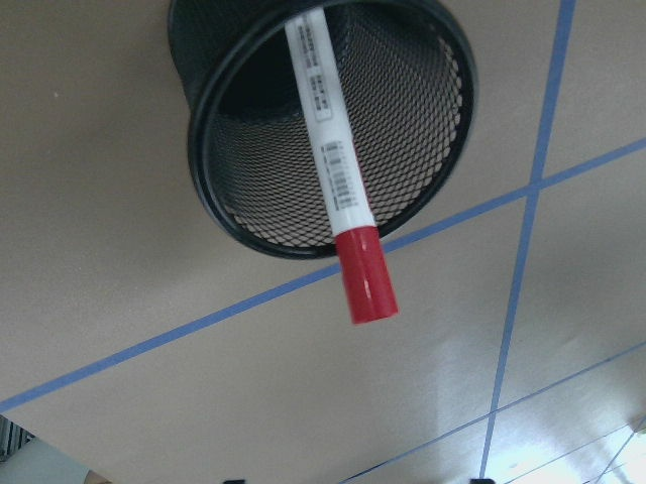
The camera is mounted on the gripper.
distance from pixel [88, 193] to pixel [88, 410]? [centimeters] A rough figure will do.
I get 20 centimeters.
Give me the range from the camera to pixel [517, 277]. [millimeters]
Its depth is about 430 millimeters.
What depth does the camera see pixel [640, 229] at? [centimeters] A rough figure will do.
I'd estimate 44 centimeters.
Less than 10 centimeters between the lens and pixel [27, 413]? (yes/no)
no
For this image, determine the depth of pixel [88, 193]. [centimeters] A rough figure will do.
The depth is 24 centimeters.
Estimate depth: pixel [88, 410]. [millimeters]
Maybe 361 millimeters.
